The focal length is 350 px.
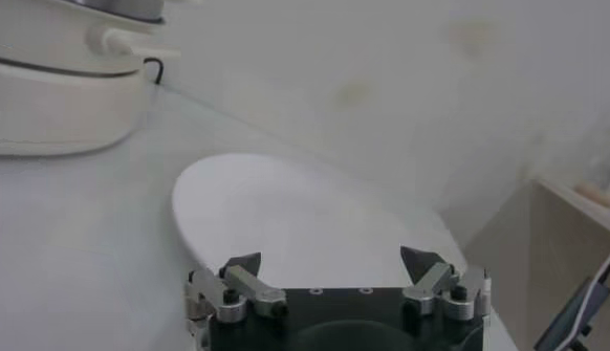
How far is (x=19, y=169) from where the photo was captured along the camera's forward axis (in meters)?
0.314

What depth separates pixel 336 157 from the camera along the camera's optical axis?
696 millimetres

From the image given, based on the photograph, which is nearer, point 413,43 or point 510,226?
point 413,43

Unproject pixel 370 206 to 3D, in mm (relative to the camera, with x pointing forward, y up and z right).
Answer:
(533, -49, 102)

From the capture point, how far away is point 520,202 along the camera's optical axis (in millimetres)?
684

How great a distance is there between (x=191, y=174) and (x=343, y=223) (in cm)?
20.4

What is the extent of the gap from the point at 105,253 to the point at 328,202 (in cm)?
29.4

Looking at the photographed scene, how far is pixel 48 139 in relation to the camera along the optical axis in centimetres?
32.6

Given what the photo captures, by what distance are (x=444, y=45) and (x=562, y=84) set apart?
227 mm

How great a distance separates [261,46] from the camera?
64.9cm

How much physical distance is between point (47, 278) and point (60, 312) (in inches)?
1.23

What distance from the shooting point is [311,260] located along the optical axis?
35.9 cm

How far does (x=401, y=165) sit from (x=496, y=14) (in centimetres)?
31.1

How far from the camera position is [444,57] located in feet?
2.022

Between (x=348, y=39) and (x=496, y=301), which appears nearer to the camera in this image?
(x=348, y=39)

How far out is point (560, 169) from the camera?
65.3cm

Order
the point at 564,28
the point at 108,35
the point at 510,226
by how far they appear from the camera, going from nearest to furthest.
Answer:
1. the point at 108,35
2. the point at 564,28
3. the point at 510,226

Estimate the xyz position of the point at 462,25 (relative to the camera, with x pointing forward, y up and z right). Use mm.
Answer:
(597, 264, 279)

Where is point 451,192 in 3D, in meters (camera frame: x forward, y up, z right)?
(0.694, -0.034, 0.299)

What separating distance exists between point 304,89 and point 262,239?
1.262ft

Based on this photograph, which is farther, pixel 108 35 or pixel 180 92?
pixel 180 92

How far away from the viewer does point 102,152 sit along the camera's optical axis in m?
0.392

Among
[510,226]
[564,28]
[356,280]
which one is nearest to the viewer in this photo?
[356,280]
